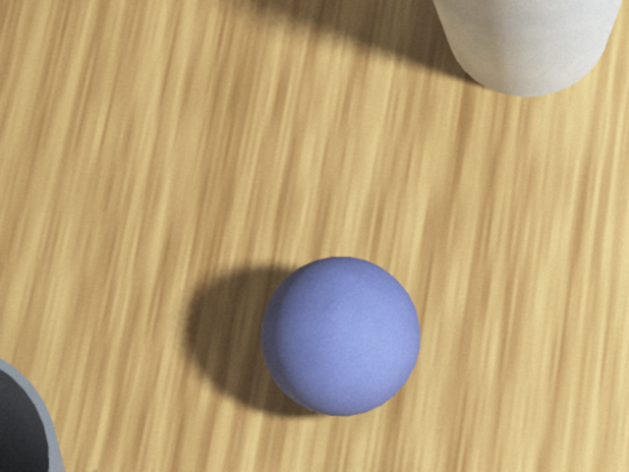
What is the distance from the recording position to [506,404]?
2.571ft

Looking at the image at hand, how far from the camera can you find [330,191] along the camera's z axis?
32.43 inches

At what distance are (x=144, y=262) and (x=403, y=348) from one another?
12.0 centimetres

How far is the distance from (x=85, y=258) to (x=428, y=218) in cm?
13.1

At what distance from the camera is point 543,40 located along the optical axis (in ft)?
2.542

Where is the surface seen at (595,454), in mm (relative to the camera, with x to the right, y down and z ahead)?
(100, 78, 773)

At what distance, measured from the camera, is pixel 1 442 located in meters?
0.749

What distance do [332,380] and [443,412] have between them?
0.058 m

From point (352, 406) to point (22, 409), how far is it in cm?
11.9

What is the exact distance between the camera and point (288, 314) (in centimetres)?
75.0

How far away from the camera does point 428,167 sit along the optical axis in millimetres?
824

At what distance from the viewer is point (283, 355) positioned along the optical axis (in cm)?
75.0

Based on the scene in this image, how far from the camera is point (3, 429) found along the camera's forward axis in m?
0.738

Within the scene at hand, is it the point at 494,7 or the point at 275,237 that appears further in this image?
the point at 275,237

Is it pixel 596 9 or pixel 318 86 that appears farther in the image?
pixel 318 86

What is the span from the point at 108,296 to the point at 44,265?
0.093 feet

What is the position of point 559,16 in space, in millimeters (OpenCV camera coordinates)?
(86, -77, 755)

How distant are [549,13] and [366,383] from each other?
0.143 meters

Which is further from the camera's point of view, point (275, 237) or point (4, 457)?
point (275, 237)

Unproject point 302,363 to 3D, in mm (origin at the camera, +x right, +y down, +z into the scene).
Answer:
(-4, 44, 746)

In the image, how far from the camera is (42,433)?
27.61 inches
